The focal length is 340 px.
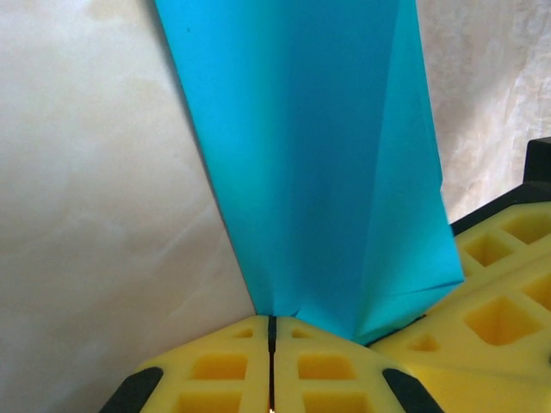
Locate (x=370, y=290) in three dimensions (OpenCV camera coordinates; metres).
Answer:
(0.023, 0.019, 0.077)

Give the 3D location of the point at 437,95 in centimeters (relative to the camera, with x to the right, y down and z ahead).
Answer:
(7.0, -4.8, 14.1)

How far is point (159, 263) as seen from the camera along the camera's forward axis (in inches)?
2.82

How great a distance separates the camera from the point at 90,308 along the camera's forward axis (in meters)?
0.064

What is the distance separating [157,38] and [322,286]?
68mm

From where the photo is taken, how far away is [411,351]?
0.071 meters

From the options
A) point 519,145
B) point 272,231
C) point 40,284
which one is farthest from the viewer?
point 519,145

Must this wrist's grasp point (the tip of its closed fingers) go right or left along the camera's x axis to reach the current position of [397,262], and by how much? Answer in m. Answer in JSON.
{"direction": "right", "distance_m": 0.027}

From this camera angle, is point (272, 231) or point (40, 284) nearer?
point (40, 284)

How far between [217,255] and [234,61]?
44 mm

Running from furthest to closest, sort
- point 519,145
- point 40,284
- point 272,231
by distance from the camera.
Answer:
1. point 519,145
2. point 272,231
3. point 40,284

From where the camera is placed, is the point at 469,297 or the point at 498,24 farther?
the point at 498,24

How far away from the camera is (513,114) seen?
0.210 metres

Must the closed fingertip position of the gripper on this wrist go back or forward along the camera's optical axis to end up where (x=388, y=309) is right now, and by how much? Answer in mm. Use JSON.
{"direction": "back", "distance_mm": 17}

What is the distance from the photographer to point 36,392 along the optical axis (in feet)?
0.196

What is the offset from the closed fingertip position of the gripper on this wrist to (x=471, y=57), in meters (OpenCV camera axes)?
(0.094, -0.106, 0.063)

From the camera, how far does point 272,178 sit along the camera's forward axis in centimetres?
8.3

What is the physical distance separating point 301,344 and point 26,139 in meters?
0.064

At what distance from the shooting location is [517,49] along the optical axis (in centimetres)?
19.7

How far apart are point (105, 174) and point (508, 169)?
24.4cm

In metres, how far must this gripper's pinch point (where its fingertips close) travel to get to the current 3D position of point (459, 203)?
0.131

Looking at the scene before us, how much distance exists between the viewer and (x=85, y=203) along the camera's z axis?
6.1 cm

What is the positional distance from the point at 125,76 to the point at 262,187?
3.7cm

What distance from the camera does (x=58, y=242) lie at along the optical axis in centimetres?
5.9

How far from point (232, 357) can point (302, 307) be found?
3.0cm

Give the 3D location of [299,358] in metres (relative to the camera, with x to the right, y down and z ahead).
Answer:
(0.006, 0.030, 0.068)

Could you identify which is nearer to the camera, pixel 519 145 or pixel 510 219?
pixel 510 219
